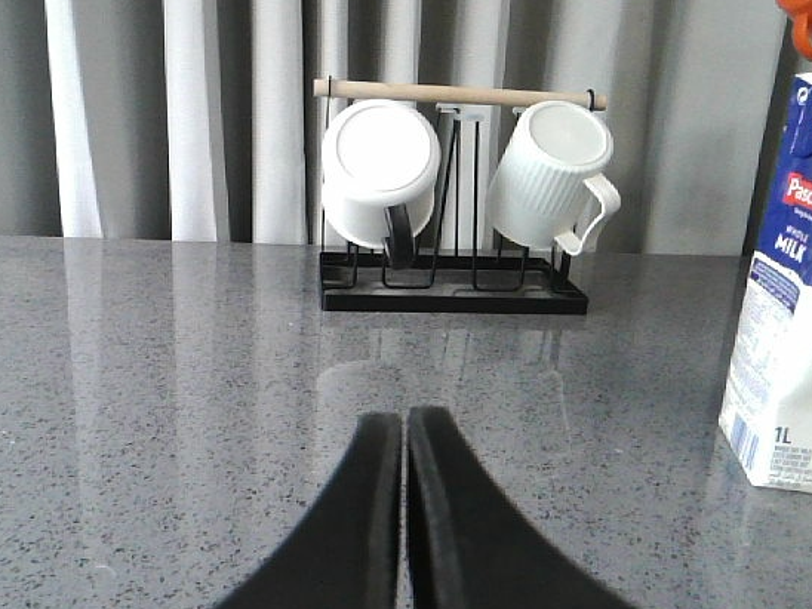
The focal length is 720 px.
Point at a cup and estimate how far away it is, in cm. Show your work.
Pixel: (547, 178)
Opposite edges: (531, 248), (591, 112)
Size in the image = sqrt((591 - 531)^2 + (248 - 112)^2) = 149 px
Real size: about 11.9 cm
Distance from the camera = focal length * real size / size in the image = 720 * 11.9 / 149 = 57.5 cm
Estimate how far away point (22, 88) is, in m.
0.720
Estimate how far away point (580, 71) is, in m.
0.756
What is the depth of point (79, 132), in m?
0.705
